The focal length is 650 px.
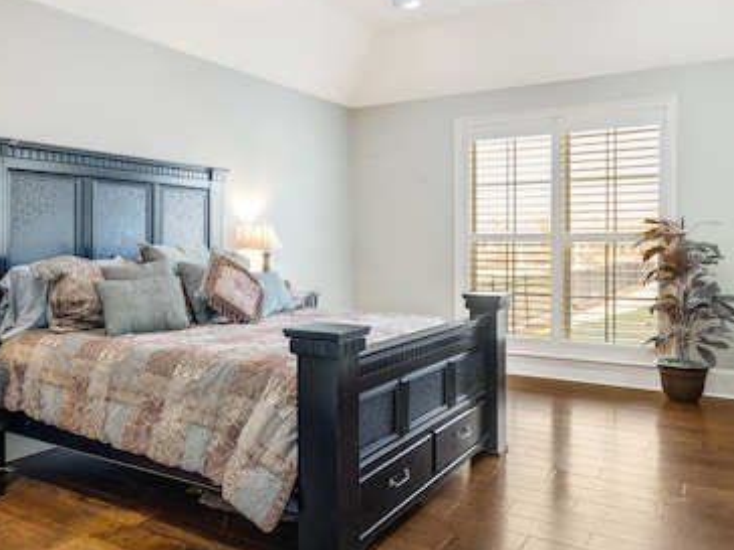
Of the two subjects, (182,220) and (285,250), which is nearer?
(182,220)

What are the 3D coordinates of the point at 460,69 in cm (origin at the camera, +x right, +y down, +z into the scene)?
(90, -201, 628)

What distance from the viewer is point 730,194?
18.0 feet

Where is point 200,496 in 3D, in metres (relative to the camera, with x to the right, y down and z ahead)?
(-0.78, 1.03, 3.01)

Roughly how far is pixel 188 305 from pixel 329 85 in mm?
3443

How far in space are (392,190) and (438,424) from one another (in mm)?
4070

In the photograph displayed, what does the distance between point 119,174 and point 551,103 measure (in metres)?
3.94

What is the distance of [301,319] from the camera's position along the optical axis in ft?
13.5

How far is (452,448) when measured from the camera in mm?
3379

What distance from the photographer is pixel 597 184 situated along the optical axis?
5.94 m

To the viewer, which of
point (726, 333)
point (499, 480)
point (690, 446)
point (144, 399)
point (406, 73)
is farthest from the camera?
point (406, 73)

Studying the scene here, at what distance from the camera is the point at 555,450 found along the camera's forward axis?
4132 mm

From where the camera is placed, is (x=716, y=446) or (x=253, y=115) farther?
(x=253, y=115)

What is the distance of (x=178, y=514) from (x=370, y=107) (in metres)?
5.02

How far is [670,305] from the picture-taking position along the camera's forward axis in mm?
5472

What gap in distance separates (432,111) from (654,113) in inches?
80.6

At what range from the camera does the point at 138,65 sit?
14.7 ft

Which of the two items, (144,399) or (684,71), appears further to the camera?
(684,71)

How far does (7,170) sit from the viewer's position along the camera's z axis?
3543mm

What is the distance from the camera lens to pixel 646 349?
19.0 ft

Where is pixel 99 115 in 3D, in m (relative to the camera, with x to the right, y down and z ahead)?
(-1.82, -1.09, 4.21)

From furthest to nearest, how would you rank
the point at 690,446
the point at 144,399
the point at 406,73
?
1. the point at 406,73
2. the point at 690,446
3. the point at 144,399

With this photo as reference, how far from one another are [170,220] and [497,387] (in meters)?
2.58
